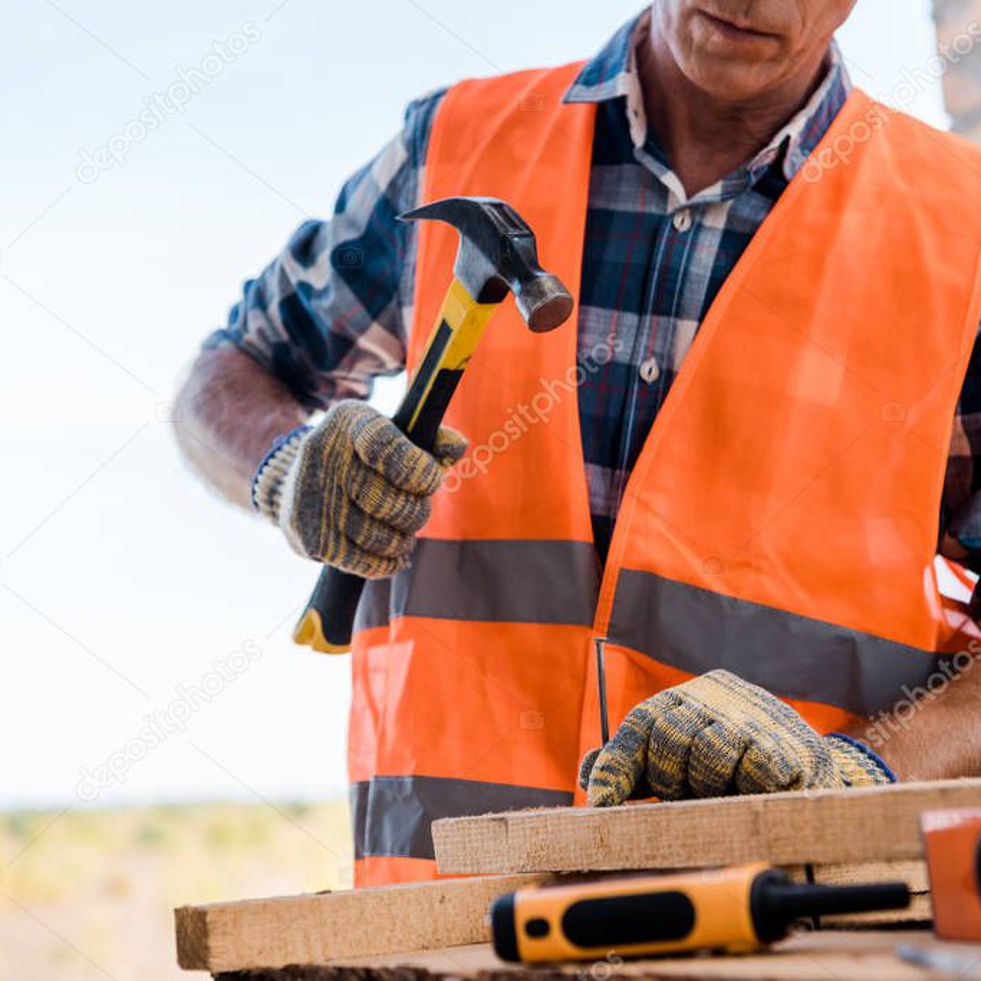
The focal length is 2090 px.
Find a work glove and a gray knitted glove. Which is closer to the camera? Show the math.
Work glove: at (723, 747), depth ≈ 115.0 cm
Gray knitted glove: at (352, 489), depth ≈ 143.1 cm
Compare the depths: 115.0 < 143.1
Closer to the camera: work glove
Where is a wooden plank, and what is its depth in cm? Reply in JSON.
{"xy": [421, 915], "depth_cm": 109.3}
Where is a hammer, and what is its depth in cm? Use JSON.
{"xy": [445, 361], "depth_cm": 143.2}
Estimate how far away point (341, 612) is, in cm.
158.2
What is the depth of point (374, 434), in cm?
141.8
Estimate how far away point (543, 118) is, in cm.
157.4
